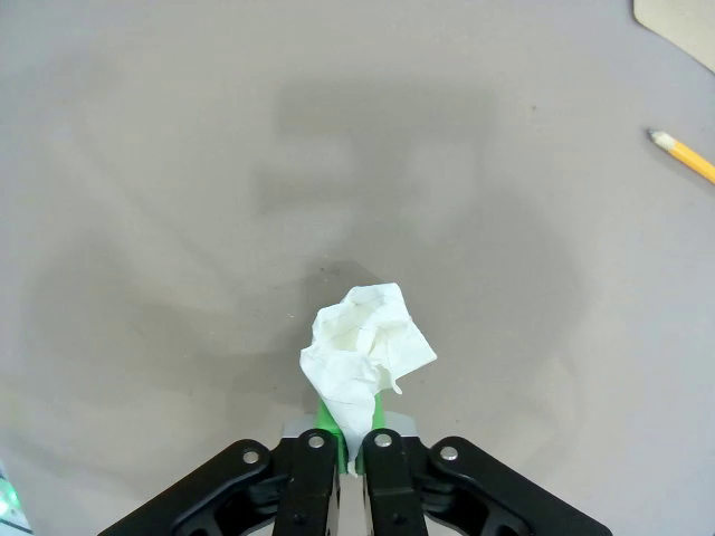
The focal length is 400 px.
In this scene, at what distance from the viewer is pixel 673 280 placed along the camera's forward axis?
0.492 ft

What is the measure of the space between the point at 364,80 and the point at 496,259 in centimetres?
8.1

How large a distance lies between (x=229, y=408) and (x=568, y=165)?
16.9 centimetres

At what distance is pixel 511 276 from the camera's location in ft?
0.486

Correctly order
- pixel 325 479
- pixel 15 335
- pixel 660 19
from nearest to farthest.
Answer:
1. pixel 325 479
2. pixel 660 19
3. pixel 15 335

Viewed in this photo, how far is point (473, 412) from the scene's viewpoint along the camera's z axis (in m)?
0.162

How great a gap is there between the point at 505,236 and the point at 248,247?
9.5cm

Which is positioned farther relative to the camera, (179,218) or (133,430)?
(133,430)

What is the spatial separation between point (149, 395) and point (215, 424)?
0.033 meters

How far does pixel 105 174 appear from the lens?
0.447ft

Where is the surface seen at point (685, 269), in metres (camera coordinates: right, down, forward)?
(0.157, -0.005, 0.149)

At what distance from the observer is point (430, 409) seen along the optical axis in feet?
0.528

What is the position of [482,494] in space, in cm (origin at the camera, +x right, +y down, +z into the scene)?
(2.9, 4.9, 8.1)

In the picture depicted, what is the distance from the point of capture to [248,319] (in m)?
0.151

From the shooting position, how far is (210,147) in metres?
0.135

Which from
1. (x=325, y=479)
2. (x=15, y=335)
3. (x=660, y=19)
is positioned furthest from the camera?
(x=15, y=335)

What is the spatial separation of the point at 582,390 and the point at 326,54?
0.176m

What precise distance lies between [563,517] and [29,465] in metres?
0.275

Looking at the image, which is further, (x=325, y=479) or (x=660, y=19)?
(x=660, y=19)

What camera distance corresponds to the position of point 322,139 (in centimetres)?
13.6

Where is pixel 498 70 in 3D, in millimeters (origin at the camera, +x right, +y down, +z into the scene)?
(52, -77, 130)

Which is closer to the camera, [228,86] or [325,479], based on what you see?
[325,479]

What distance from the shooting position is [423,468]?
0.311 ft
